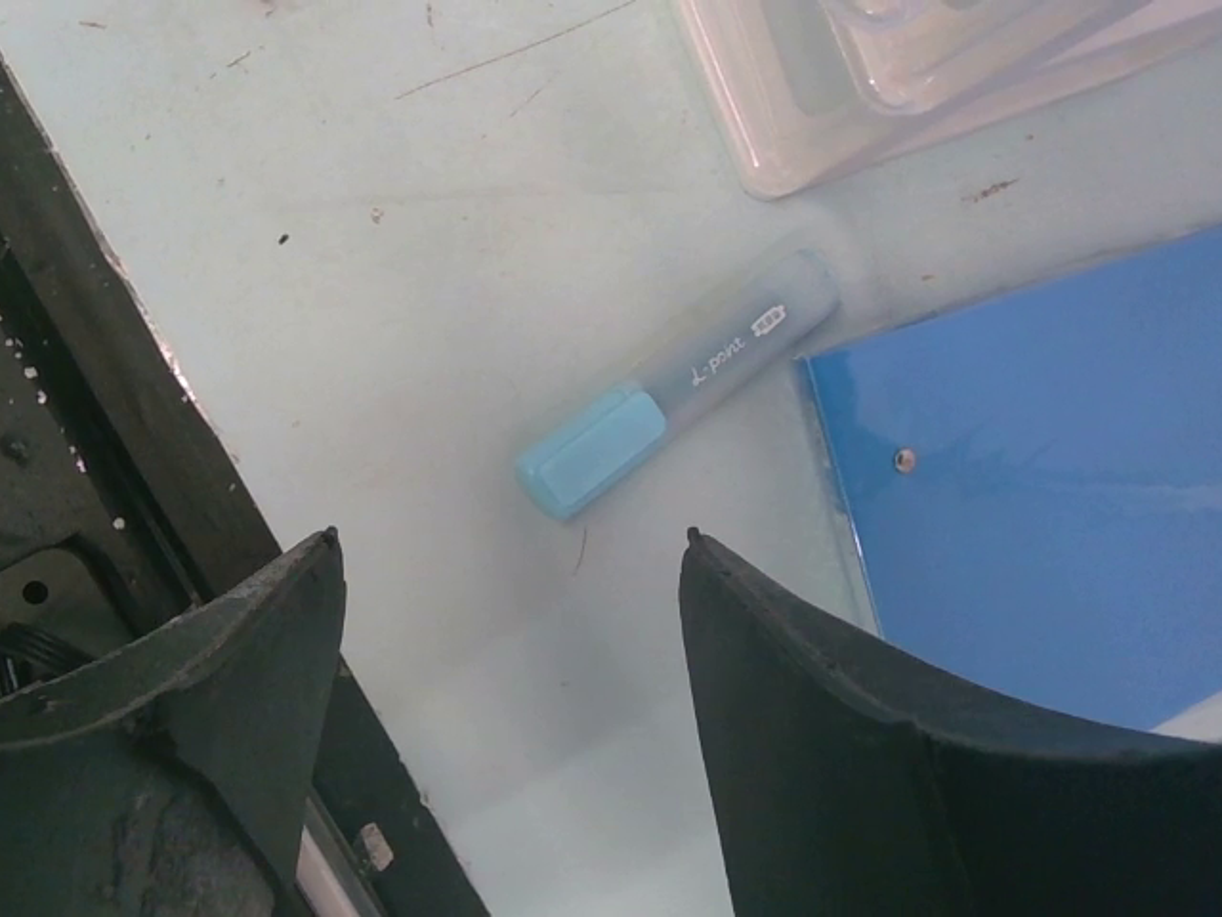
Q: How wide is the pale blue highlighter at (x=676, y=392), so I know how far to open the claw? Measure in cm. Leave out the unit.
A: 2.3
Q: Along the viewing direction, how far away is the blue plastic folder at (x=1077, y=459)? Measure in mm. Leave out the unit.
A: 276
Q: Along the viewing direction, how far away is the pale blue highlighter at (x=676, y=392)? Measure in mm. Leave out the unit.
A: 249
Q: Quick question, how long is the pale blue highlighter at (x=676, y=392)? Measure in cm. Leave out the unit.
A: 12.0
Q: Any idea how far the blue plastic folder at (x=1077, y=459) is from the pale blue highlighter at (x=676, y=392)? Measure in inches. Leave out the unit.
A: 5.7
